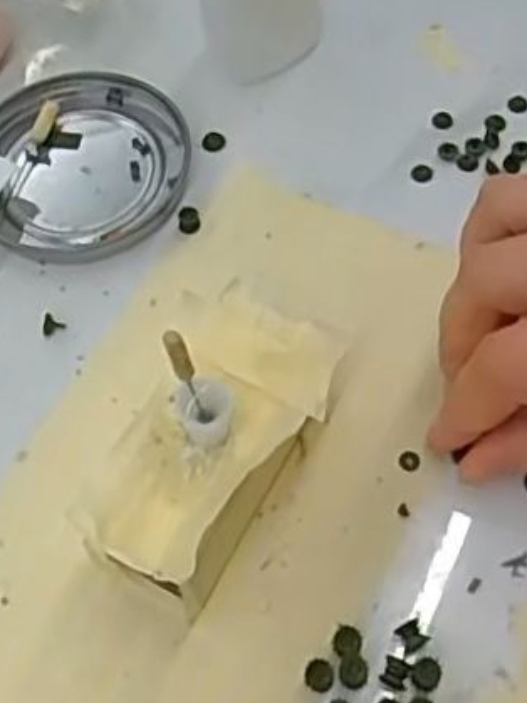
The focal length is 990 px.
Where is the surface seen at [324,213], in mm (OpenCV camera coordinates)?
(21, -47, 334)

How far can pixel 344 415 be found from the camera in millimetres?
300

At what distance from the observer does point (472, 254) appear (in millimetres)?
263

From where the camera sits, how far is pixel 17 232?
1.103 feet

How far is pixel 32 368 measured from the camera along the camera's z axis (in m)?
0.31

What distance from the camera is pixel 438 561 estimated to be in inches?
10.89

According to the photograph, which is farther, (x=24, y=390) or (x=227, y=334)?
(x=24, y=390)

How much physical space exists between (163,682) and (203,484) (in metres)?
0.05

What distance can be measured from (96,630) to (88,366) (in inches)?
3.19

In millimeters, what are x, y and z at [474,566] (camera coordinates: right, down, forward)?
(57, 58, 276)

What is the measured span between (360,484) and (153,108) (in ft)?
0.52

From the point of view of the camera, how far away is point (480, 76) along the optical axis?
1.198ft

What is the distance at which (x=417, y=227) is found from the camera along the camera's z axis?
0.33 metres

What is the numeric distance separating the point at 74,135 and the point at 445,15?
0.15 meters

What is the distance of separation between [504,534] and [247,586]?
72mm

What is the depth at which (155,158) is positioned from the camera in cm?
34.7

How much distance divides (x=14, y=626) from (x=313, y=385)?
105 mm

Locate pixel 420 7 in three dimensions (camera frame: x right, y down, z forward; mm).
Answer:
(62, -136, 383)

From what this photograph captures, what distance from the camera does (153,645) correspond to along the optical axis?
26.9cm
